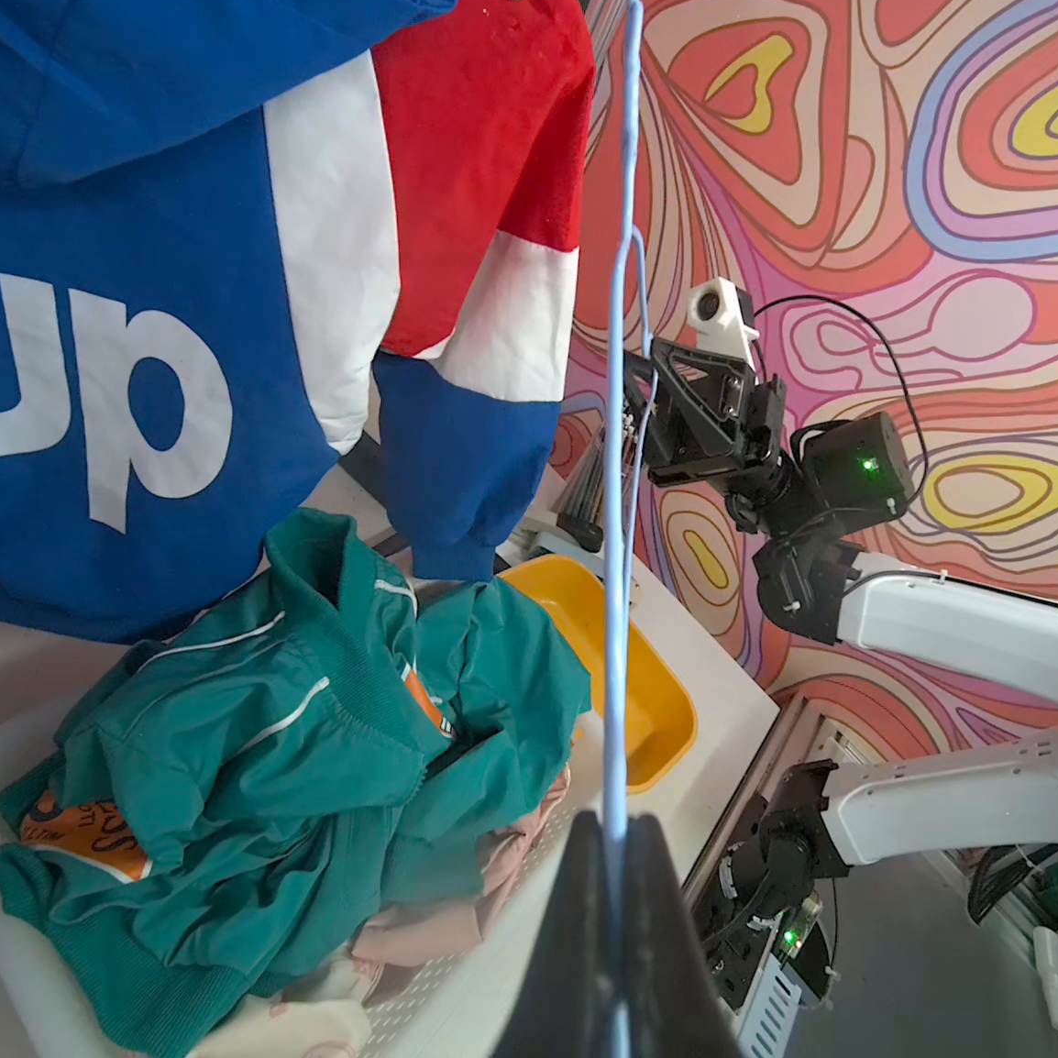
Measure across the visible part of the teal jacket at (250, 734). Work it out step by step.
Physical size: about 18.5 cm
Endpoints: (173, 642), (393, 903)
Size in pixels = sqrt((393 - 173)^2 + (903 - 642)^2) = 341 px
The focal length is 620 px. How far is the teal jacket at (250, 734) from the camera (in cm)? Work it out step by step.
Depth = focal length * physical size / size in pixels = 620 * 18.5 / 341 = 33.6 cm
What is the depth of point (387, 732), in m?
0.337
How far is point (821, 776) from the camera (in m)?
0.552
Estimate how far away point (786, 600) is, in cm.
46.9
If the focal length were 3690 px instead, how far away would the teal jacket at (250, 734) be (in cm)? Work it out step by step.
Depth = focal length * physical size / size in pixels = 3690 * 18.5 / 341 = 200.2 cm
